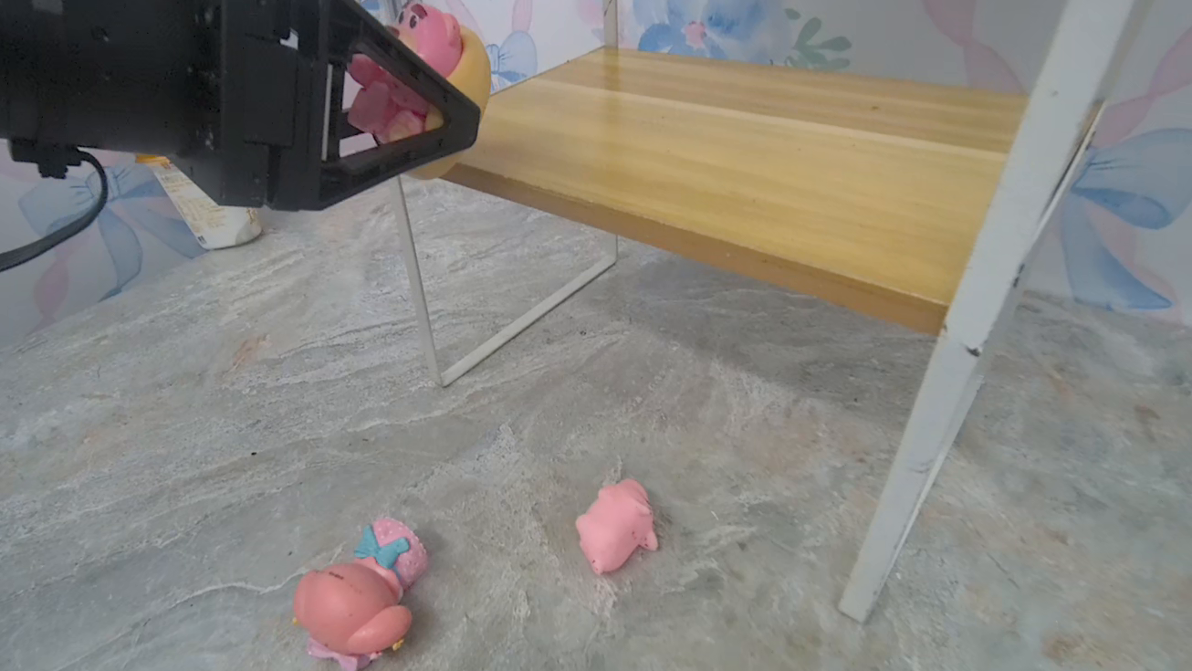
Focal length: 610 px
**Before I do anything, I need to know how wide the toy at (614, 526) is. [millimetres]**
38 mm

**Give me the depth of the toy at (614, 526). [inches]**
11.9 in

